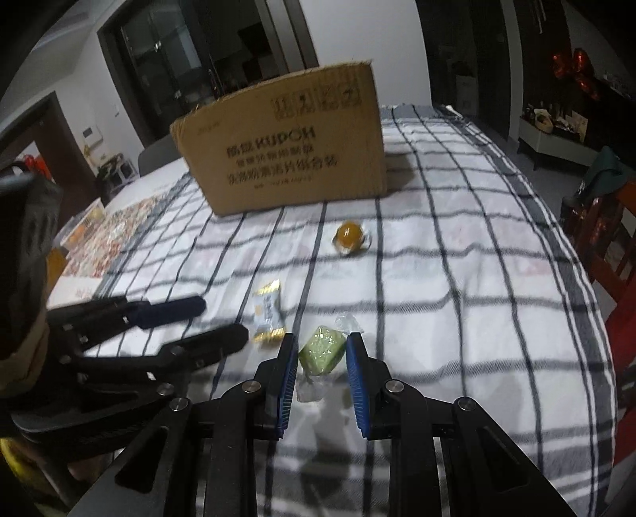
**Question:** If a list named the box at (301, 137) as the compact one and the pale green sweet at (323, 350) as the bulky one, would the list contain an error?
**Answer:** yes

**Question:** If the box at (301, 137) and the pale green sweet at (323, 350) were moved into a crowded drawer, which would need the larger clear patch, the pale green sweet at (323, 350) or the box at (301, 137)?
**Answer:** the box

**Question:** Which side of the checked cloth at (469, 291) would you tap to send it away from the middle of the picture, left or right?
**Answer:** left

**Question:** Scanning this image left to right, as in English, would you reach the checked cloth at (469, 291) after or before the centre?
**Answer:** after

